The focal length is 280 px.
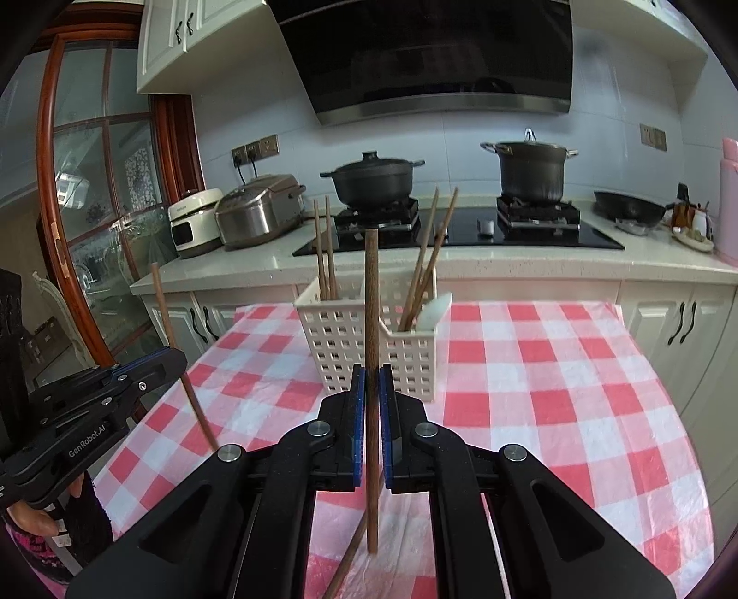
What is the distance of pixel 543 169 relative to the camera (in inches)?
21.91

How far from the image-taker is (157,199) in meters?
1.05

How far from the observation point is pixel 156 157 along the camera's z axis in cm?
96.8

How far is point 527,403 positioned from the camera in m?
0.30

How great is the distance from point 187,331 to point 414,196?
3.156 ft

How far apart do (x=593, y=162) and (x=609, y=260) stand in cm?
69.9

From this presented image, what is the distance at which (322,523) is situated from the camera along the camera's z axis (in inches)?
8.17

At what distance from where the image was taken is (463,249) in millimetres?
533

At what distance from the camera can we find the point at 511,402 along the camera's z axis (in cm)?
30.5

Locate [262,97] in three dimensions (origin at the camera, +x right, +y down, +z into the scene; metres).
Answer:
(-0.471, -0.896, 0.924)

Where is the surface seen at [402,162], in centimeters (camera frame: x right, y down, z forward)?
(8.4, -37.8, 68.5)

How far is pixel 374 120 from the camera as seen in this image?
0.91 meters

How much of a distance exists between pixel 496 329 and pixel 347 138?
91.2 centimetres

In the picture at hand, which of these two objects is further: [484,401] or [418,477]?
[484,401]

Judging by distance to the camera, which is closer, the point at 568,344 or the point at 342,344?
the point at 342,344

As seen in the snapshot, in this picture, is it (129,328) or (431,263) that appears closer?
(431,263)

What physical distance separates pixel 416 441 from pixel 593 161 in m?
1.24
